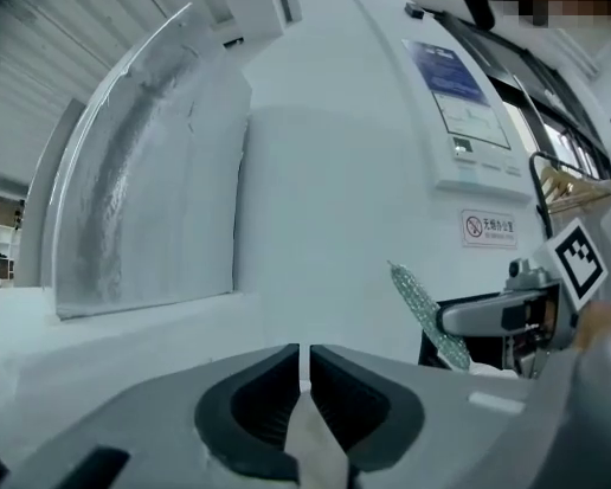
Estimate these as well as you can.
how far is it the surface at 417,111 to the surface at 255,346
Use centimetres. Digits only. 86.4
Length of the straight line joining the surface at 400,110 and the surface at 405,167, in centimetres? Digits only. 24.4
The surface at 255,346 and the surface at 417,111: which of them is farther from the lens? surface at 417,111
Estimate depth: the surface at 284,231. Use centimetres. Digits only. 48.6
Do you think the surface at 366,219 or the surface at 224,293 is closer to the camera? surface at 224,293
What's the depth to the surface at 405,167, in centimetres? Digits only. 47.4
